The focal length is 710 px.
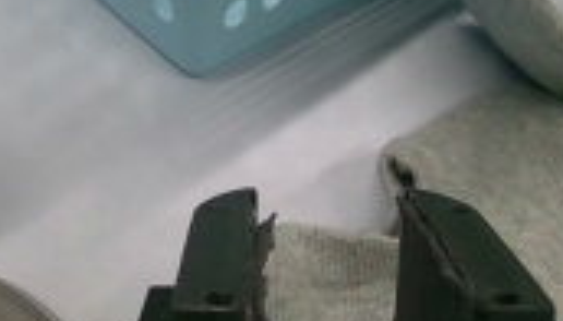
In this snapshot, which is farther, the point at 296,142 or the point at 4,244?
the point at 296,142

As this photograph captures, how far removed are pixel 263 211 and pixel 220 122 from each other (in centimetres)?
3.2

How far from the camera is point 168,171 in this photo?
191 millimetres

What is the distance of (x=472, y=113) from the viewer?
223 millimetres

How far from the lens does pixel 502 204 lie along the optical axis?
7.89 inches

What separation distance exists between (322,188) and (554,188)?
0.068 m

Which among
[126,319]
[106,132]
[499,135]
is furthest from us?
[499,135]

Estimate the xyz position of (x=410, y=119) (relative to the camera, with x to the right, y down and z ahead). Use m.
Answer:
(0.039, -0.012, 0.219)

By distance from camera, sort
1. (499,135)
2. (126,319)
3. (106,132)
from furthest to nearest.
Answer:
(499,135), (106,132), (126,319)

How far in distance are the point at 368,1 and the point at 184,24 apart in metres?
0.079

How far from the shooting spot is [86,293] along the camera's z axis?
0.539ft

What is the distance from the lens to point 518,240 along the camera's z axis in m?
0.193

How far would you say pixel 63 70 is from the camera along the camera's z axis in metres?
0.209

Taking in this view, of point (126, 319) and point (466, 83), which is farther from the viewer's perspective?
point (466, 83)

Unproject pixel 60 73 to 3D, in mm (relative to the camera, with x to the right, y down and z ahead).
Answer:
(-65, -25, 208)

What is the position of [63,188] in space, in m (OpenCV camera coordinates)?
(-0.056, 0.007, 0.182)

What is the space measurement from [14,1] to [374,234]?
0.442 ft

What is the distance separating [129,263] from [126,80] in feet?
0.208

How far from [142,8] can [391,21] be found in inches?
3.39

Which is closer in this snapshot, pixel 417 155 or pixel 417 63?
pixel 417 155

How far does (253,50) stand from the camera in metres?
0.226

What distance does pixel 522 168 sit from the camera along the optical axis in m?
0.210

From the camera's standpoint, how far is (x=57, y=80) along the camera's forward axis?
0.677 ft
